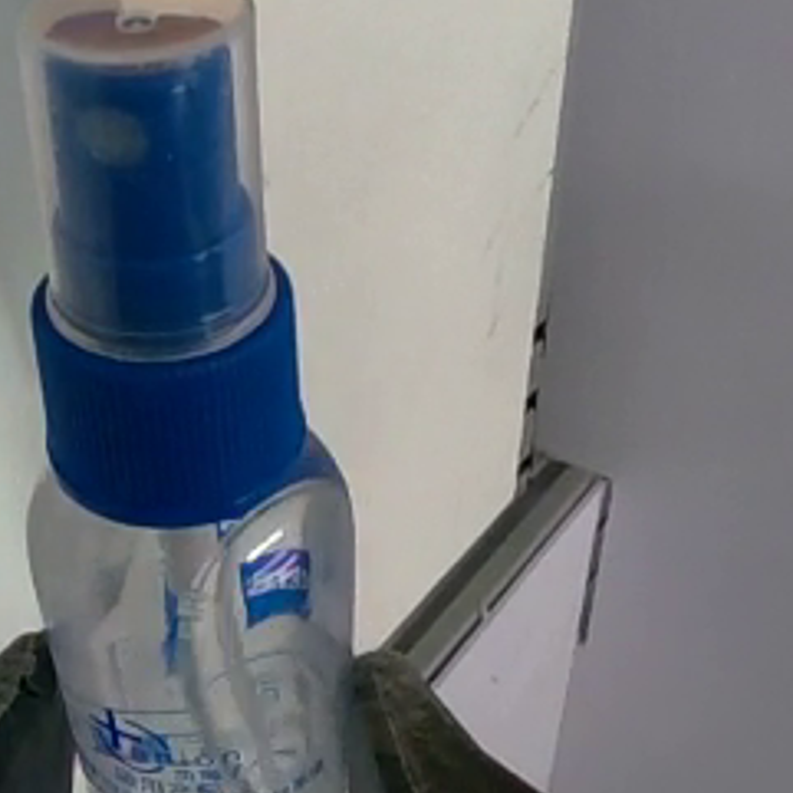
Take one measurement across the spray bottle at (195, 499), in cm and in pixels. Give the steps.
Actual size ≈ 3.0 cm
Endpoints: (32, 507), (344, 493)
Size in pixels = sqrt((344 - 32)^2 + (507 - 493)^2) = 312 px
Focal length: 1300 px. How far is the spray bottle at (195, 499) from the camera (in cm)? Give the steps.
Depth = focal length * actual size / size in pixels = 1300 * 3.0 / 312 = 12.5 cm
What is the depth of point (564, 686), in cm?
59.7
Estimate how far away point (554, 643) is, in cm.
55.6
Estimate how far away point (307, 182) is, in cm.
26.4
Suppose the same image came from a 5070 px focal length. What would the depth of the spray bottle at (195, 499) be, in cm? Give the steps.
Depth = focal length * actual size / size in pixels = 5070 * 3.0 / 312 = 48.8 cm
